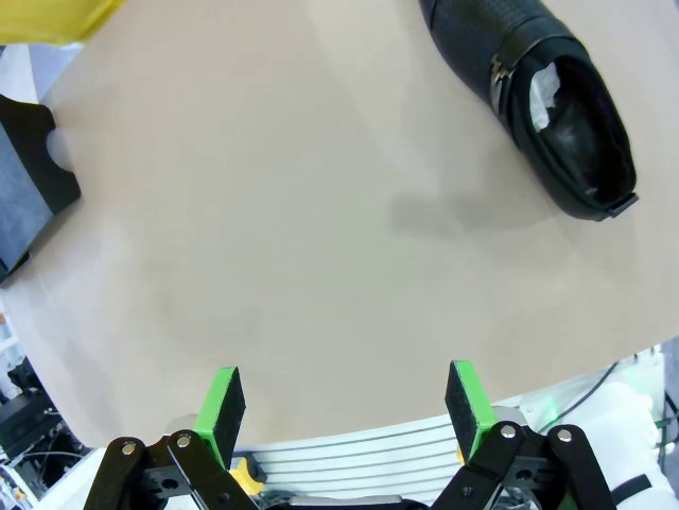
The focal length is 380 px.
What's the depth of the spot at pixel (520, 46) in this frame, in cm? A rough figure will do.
19 centimeters
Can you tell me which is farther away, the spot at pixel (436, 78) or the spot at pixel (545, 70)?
the spot at pixel (436, 78)
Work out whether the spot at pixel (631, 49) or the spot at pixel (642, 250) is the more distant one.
the spot at pixel (642, 250)
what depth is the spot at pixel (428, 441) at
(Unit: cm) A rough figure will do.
57 centimeters
